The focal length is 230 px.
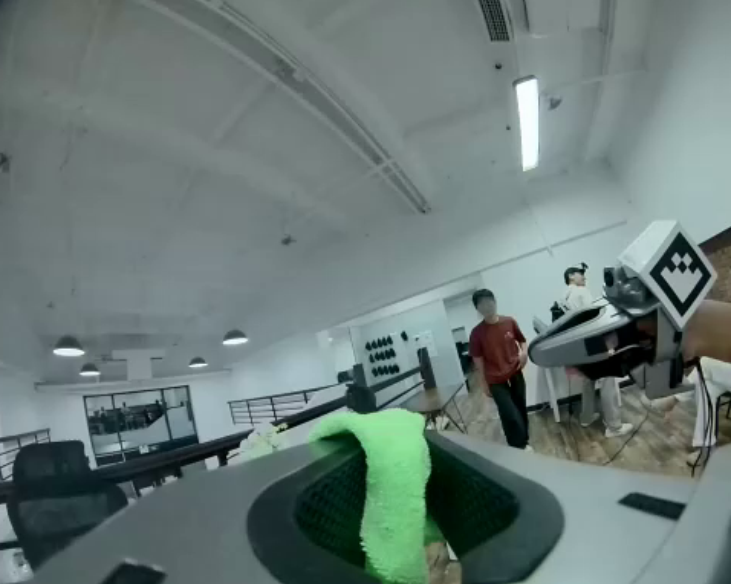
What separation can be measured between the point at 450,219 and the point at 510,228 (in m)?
0.96

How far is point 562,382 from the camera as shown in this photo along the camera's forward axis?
226.3 centimetres

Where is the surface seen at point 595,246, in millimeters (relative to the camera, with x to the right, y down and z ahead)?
(3243, -745, 2358)

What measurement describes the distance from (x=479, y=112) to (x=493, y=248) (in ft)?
6.16

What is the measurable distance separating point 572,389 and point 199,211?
564.8cm

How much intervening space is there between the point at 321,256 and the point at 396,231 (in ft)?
5.52

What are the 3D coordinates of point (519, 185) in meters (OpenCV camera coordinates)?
(2.344, -1.738, 3.016)

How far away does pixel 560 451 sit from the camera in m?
1.35

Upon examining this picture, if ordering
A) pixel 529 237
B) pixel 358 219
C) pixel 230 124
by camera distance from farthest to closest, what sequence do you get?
pixel 358 219
pixel 529 237
pixel 230 124

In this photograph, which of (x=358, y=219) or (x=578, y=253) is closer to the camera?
(x=578, y=253)

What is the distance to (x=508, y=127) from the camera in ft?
7.53

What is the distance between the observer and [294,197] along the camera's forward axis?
10.419 ft

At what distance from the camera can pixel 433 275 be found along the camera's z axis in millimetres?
3605

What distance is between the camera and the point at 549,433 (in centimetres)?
174.5

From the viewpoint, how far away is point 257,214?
3327mm

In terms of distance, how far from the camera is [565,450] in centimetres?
134.0

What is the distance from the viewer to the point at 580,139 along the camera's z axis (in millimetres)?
2127

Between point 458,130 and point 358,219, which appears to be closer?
point 458,130

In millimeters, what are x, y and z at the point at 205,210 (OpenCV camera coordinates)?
(-2241, -1164, 2918)

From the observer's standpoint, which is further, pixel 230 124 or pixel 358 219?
pixel 358 219

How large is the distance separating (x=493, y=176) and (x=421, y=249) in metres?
1.69

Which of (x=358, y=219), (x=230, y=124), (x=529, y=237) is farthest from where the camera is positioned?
(x=358, y=219)

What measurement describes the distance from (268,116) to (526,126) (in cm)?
246.8
